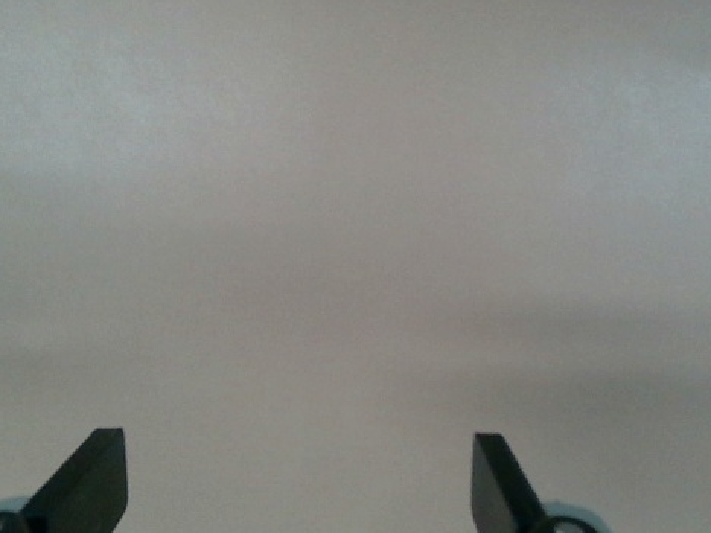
Q1. In the actual world, the spot at pixel x=245, y=343 is how far from the spot at pixel x=40, y=31? [cm] Round it. Tell me briefly.
A1. I get 35 cm.

Q2. How far back from the lens is the spot at pixel x=143, y=523? [cm] Round it. Tell me briefly.
A2. Around 60 cm.

Q3. How far into the scene is the spot at pixel x=245, y=343, counting from the camera? [cm] Round it. Tell me briefly.
A3. Approximately 57 cm.

Q4. Based on this photo, what's the distance between the spot at pixel x=198, y=390 and the spot at pixel x=611, y=98? [cm] Round it. Tell me briefly.
A4. About 48 cm apart.

Q5. From the camera, how far is the spot at pixel x=40, y=31? [cm] Round it. Tell me briefly.
A5. Roughly 53 cm.

Q6. need distance the spot at pixel x=382, y=529 to the spot at pixel x=294, y=488
[cm] Round it. Tell me briefly.
A6. roughly 10 cm

